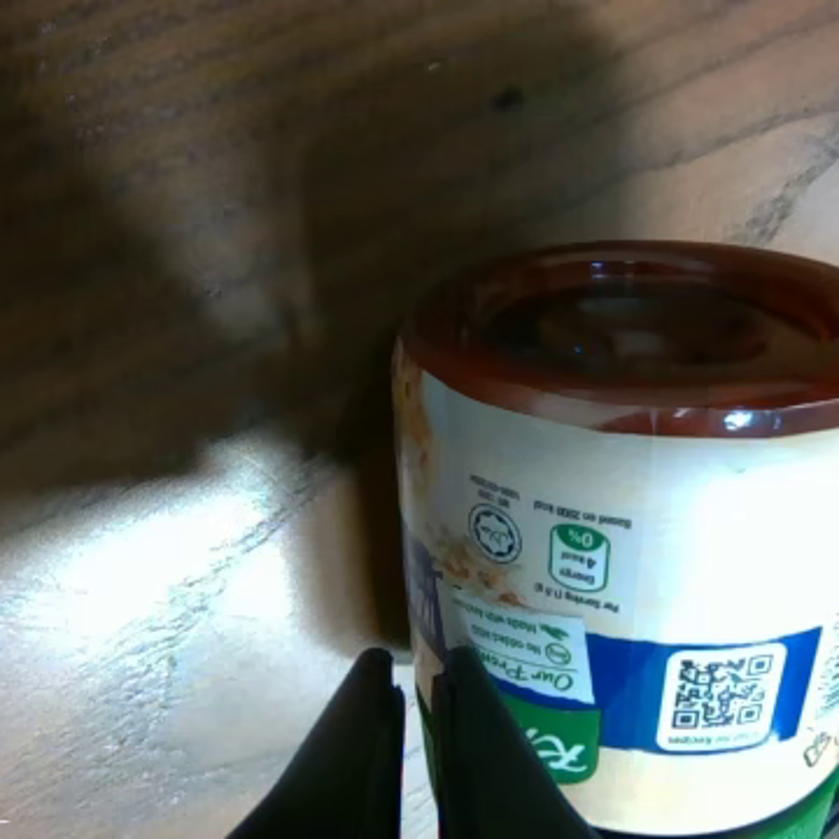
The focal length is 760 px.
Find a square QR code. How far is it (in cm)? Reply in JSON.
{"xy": [718, 679], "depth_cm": 8.8}
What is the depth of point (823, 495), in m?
0.079
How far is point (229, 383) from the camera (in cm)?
10.8
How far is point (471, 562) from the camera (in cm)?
9.3
